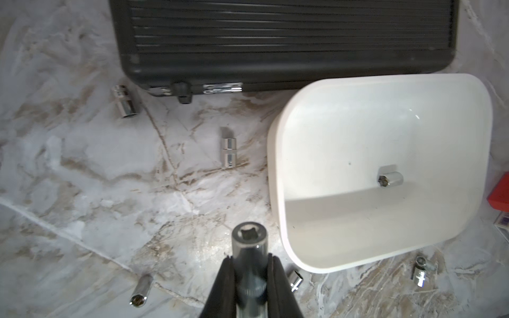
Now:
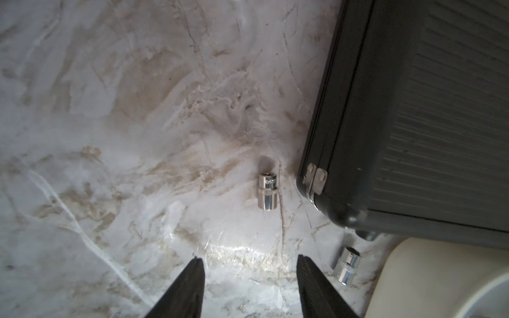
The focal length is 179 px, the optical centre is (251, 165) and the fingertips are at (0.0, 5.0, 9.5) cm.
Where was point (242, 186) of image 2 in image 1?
[106, 108]
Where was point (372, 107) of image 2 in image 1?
out of view
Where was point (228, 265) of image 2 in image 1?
[124, 183]
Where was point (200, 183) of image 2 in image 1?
[67, 115]
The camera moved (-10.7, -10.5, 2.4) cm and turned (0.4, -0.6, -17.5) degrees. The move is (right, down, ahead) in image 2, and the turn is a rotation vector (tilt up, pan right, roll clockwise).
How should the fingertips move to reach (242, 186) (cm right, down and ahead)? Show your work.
Same point in image 1: (106, 108)
Lens distortion: small
Without the rotation = (106, 108) rotated by (-0.4, 0.6, 17.5) degrees = (133, 70)
Shift in y = 70 - 186 = -116 px
Pixels from centre = 70 - 165 = -95 px
Depth = (focal length * move down - pixels from centre * move ahead) / shift = (179 * (-10.5) - (-95) * 2.4) / (-116) = (-1879.5 - (-228)) / (-116) = -1651.5 / (-116) = 14.2 cm
Right of the camera = (x - centre x) * depth / focal length = (242 - 251) * 14.2 / 179 = -0.7 cm
Down from the camera = (y - centre y) * depth / focal length = (186 - 165) * 14.2 / 179 = 1.7 cm
From the fingertips = (right, down, depth) - fingertips = (-0.7, 1.7, 14.2) - (0.0, 5.0, 9.5) = (-0.7, -3.3, 4.7) cm
Between the fingers? no
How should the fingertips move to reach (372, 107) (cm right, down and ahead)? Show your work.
Same point in image 1: out of view, so can't triangulate
Depth by eye ≈ 8.5 cm
Right of the camera ≈ 5.8 cm
Down from the camera ≈ -2.6 cm
From the fingertips = (right, down, depth) - fingertips = (5.8, -2.6, 8.5) - (0.0, 5.0, 9.5) = (5.8, -7.6, -1.0) cm
Between the fingers? no
